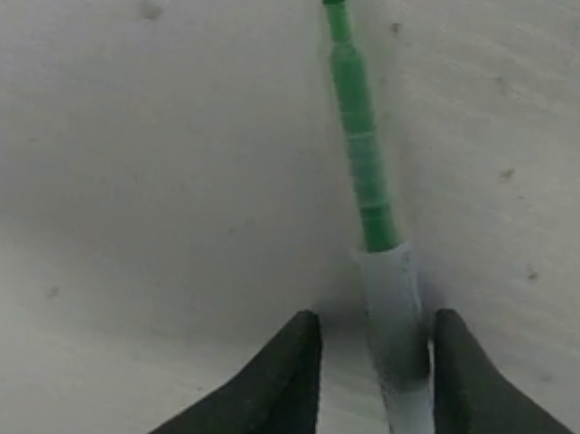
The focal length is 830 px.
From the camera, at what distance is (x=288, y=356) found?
12.2cm

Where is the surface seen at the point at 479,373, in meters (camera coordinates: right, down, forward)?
(0.025, 0.021, 0.108)

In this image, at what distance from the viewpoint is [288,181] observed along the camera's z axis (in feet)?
0.454

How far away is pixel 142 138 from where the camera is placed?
0.452 feet

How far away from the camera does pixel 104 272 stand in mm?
151

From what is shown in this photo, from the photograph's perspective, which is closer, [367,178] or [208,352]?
[367,178]

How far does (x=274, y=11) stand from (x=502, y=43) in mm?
35

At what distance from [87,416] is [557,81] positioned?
110 millimetres

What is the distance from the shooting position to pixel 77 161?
14.1cm

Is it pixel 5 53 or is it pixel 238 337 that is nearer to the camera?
pixel 5 53

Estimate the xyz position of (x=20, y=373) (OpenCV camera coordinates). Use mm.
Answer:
(-51, 30, 165)

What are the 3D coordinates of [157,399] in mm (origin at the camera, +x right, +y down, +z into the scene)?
(-25, 35, 164)

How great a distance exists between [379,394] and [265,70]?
0.067 metres

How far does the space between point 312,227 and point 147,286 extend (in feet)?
0.106

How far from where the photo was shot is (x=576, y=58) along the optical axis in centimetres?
12.2

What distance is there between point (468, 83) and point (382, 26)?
0.053 feet

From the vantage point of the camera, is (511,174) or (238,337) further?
(238,337)

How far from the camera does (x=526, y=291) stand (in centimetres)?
14.3

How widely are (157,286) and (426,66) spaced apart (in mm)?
62

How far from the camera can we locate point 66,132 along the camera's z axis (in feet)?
0.456

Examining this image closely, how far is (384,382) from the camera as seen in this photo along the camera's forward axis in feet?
0.494
